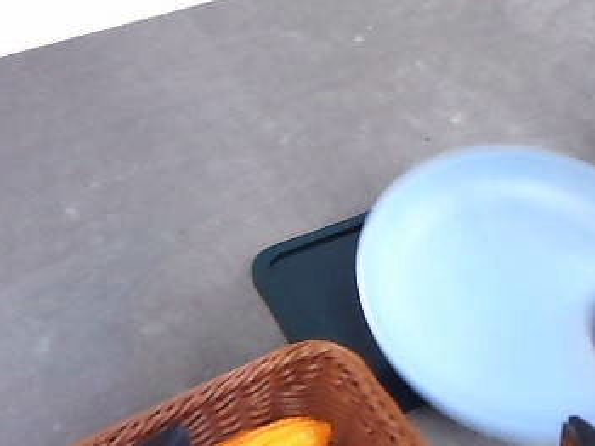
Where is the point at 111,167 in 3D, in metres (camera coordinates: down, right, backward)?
(-0.046, -0.155, -0.678)

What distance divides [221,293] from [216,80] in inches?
10.38

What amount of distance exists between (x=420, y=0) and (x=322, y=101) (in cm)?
20.8

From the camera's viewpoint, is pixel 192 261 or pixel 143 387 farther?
pixel 192 261

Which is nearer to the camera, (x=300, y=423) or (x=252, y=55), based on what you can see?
(x=300, y=423)

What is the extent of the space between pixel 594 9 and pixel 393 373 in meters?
0.538

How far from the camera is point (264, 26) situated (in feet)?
2.703

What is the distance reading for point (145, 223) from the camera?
63.0 cm

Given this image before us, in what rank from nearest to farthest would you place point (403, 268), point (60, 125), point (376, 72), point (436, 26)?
point (403, 268) < point (60, 125) < point (376, 72) < point (436, 26)

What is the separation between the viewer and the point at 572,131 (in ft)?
2.270

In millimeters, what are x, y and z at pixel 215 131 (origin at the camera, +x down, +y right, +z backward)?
(-81, -72, -706)

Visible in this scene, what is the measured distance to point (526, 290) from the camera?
1.617 ft

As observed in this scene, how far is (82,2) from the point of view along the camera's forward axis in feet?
2.598

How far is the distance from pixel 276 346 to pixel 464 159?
18.6 centimetres

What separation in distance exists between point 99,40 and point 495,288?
19.89 inches

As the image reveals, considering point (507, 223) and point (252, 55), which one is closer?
point (507, 223)

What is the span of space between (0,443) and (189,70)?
1.315 feet

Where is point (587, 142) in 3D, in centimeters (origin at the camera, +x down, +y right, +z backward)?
(-7.4, 26.3, -68.1)

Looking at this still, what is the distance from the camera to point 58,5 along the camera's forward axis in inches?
30.84

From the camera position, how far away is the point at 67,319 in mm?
567

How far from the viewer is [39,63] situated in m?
0.784

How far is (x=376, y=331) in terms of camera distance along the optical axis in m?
0.454

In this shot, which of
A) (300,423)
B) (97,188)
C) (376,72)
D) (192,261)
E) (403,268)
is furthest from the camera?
(376,72)
